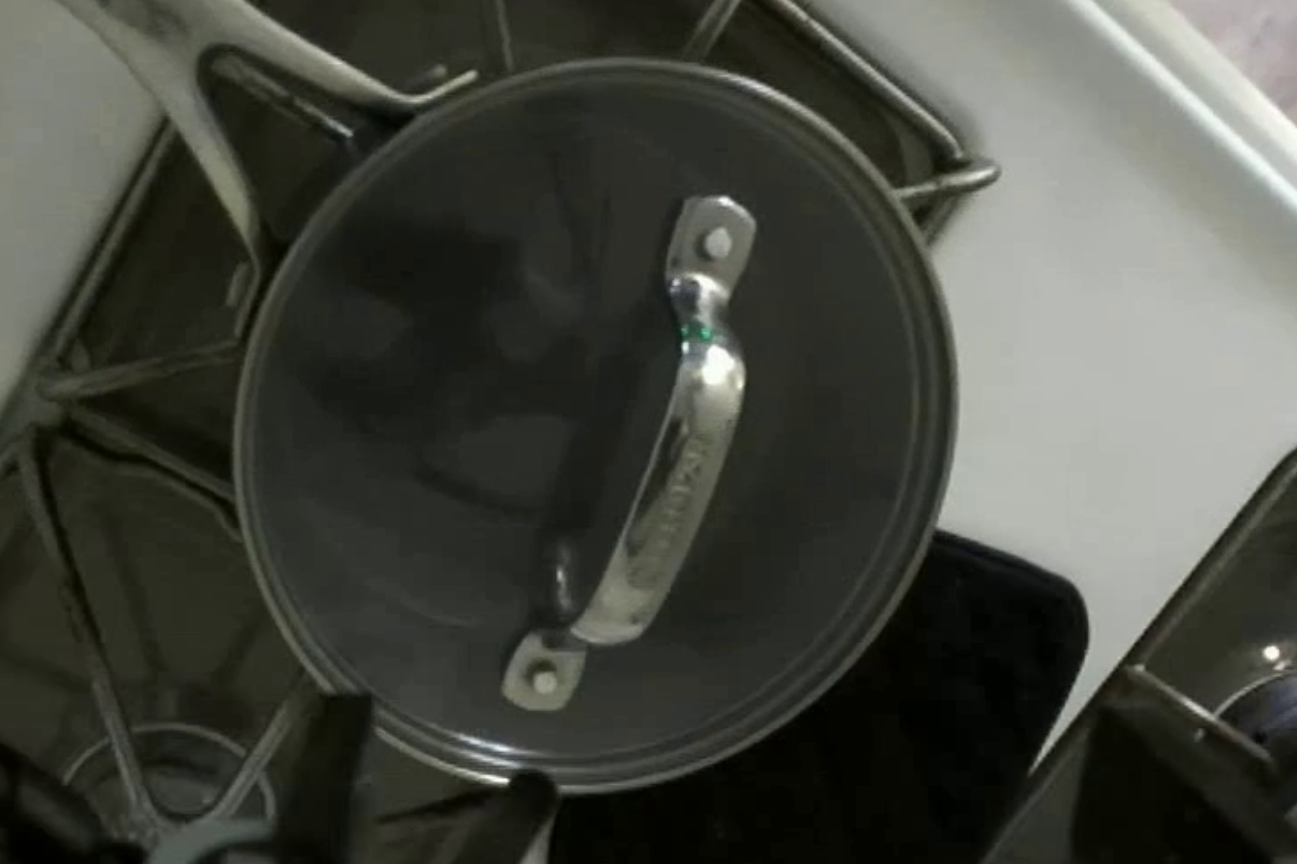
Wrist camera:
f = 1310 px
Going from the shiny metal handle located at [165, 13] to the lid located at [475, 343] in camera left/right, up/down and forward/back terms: 0.056m right, 0.050m down and 0.050m forward.
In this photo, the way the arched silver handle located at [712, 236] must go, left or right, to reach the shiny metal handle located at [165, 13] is left.
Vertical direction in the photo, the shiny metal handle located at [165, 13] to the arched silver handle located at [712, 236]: down.
